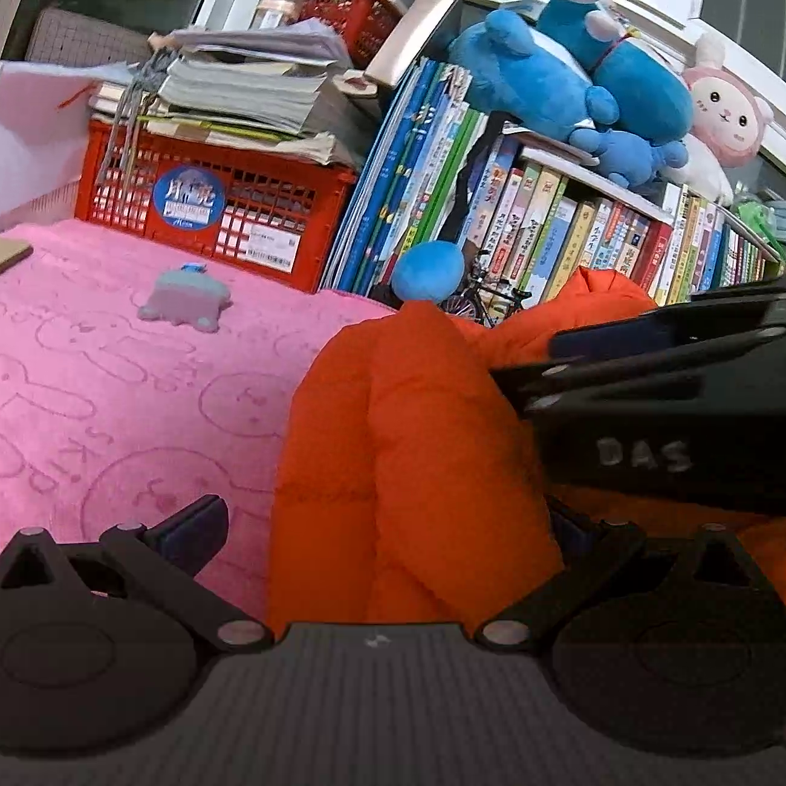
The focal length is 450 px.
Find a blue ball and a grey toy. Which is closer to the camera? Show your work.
Blue ball: pixel (428, 269), depth ≈ 43.3 cm
Grey toy: pixel (183, 300), depth ≈ 32.1 cm
Comparison: 32.1 < 43.3
Answer: grey toy
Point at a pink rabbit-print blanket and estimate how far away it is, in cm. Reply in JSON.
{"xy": [74, 393], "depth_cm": 19.6}
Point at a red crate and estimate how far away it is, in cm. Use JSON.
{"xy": [207, 200], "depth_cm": 45.4}
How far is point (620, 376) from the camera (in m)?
0.088
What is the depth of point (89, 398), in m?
0.198
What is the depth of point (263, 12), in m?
0.345
